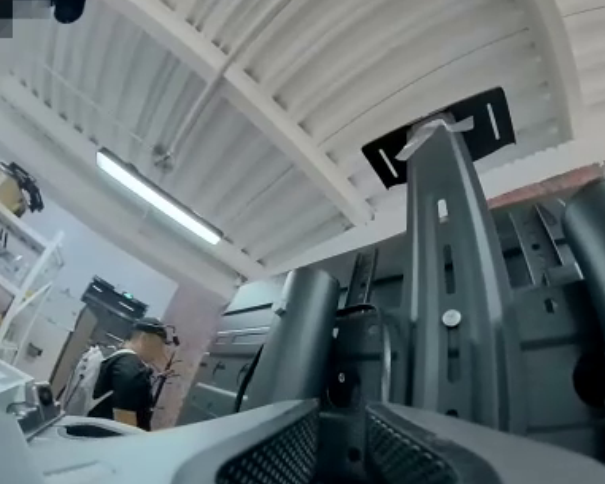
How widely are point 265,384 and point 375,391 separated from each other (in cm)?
7.1

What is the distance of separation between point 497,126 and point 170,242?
114.04 inches

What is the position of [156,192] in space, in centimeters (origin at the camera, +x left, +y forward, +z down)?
(103.2, 164.4, -36.9)

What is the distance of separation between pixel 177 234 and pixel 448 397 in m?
2.972

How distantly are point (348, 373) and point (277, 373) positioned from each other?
0.050 meters

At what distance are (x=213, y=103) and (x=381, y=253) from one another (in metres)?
1.630

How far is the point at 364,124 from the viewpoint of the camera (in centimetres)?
134.6

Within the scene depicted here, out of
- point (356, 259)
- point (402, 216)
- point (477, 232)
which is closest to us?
point (477, 232)

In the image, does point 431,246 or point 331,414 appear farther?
point 431,246

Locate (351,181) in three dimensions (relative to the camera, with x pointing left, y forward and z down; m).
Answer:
(-0.332, 1.653, -0.426)

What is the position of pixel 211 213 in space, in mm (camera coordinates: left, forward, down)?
(860, 2309, -283)

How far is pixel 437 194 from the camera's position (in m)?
0.203

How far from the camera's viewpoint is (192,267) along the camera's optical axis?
105.47 inches

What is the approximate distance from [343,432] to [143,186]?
1959mm

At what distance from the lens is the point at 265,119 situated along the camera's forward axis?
4.336 ft

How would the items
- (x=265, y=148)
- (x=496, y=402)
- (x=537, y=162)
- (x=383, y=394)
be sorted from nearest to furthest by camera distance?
1. (x=496, y=402)
2. (x=383, y=394)
3. (x=537, y=162)
4. (x=265, y=148)

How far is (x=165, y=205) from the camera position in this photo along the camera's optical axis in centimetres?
171.2

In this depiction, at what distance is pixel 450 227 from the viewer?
0.551 ft

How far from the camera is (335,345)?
0.547ft

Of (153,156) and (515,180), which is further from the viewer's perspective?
(153,156)

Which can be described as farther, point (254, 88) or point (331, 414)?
point (254, 88)

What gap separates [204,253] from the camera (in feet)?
9.210

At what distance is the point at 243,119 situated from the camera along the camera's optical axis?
5.059 ft
